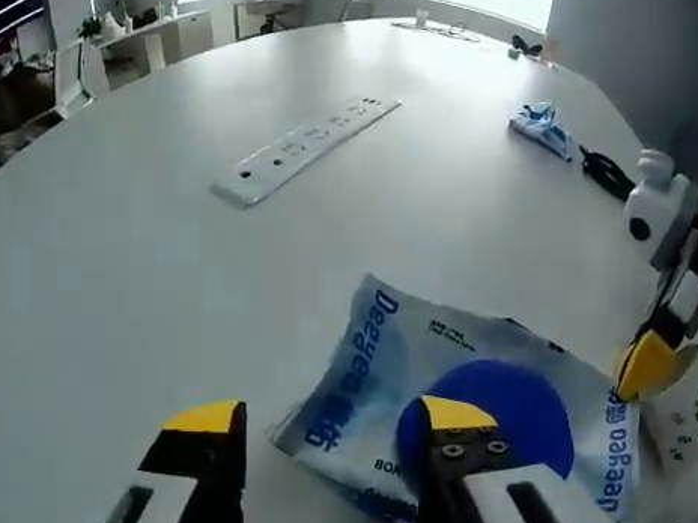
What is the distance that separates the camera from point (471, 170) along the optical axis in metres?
0.311

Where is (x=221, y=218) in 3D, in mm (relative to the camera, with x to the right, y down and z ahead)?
(-102, -35, 238)

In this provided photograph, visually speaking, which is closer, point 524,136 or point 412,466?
point 412,466

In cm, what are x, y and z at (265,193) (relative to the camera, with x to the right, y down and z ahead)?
(-7.1, -5.9, 25.9)

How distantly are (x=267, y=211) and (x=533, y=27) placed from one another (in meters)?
2.429

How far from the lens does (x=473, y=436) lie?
0.245ft

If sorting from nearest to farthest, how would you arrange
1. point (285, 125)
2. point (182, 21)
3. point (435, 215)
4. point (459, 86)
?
point (435, 215)
point (285, 125)
point (459, 86)
point (182, 21)

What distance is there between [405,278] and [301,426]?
12.0 centimetres

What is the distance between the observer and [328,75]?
1.590ft

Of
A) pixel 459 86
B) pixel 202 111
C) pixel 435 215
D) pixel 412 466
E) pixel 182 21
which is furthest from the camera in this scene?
pixel 182 21

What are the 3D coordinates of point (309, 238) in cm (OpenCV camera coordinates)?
(-2.9, -1.7, 23.0)

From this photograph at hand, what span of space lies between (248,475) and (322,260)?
0.144 meters

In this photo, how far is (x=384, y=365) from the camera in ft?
0.512

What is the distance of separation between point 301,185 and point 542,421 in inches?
10.06

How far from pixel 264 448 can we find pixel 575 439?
18.4 cm

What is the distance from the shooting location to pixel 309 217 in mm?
245

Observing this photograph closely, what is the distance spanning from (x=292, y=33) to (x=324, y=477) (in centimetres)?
107.6

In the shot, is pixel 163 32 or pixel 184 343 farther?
pixel 163 32

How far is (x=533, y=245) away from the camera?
24.5 cm

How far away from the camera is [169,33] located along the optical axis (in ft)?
7.006

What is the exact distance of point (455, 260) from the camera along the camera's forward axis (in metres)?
0.226

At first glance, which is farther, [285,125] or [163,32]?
[163,32]

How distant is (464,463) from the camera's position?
0.064m
